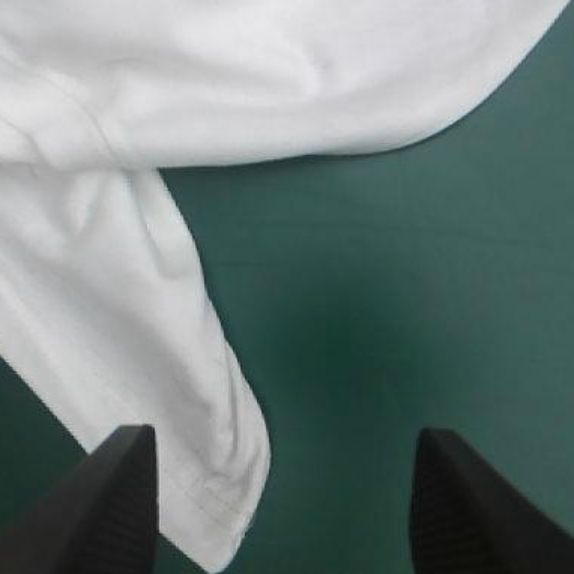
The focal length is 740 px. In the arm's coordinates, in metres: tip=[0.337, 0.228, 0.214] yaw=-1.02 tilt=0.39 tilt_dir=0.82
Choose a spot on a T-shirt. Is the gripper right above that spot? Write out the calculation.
T-shirt: pixel (175, 65)
Where the gripper would land: (319, 384)
Offset right in the picture ≈ -0.050 m
Offset up in the picture ≈ 0.106 m
Picture right, in the arm's axes = (cos(yaw), sin(yaw)) = (cos(-1.02), sin(-1.02)) = (0.523, -0.852)
Picture up, in the arm's axes = (-sin(yaw), cos(yaw)) = (0.852, 0.523)
Move = offset right * picture right + offset up * picture up = -0.050 * (0.523, -0.852) + 0.106 * (0.852, 0.523) = (0.064, 0.098) m
Target = tip + move = (0.337, 0.228) + (0.064, 0.098) = (0.401, 0.326) m
Distance to move = sqrt(0.064^2 + 0.098^2) = 0.117 m
Lined up (within 0.02 m)? 0.117 >= 0.02, so no
